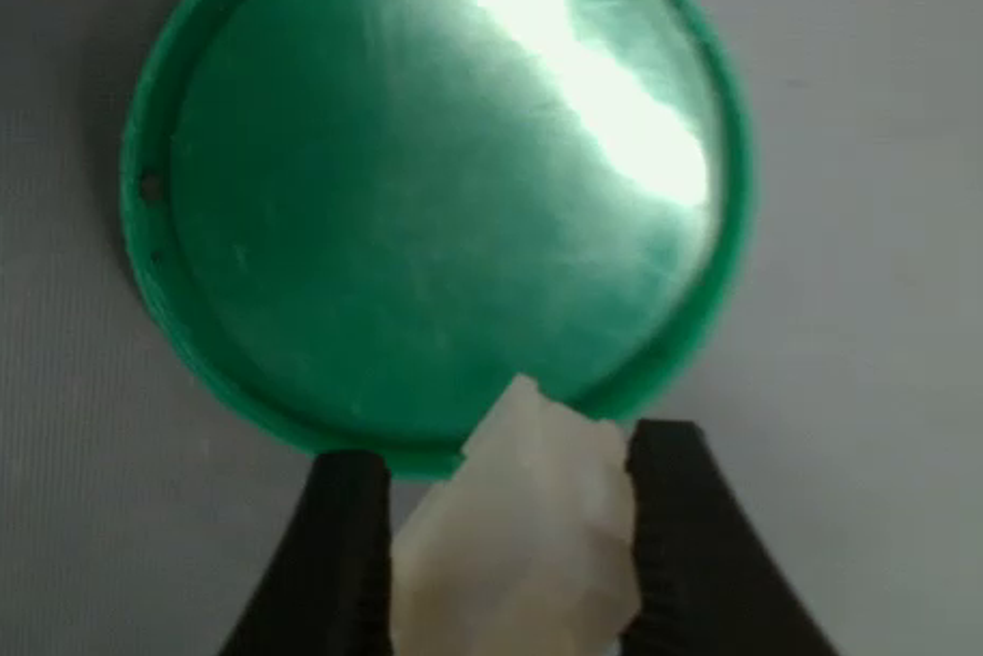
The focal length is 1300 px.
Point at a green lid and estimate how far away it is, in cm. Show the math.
Pixel: (435, 155)
Endpoints: (134, 264), (728, 73)
Span in pixels = √((728 − 134)² + (264 − 73)²) = 624 px
Physical span ≈ 8.8 cm
Depth = focal length × physical span ÷ span in pixels = 1300 × 8.8 ÷ 624 = 18.3 cm
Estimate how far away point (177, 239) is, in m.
0.185
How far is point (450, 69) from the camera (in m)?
0.182
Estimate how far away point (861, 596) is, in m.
0.220
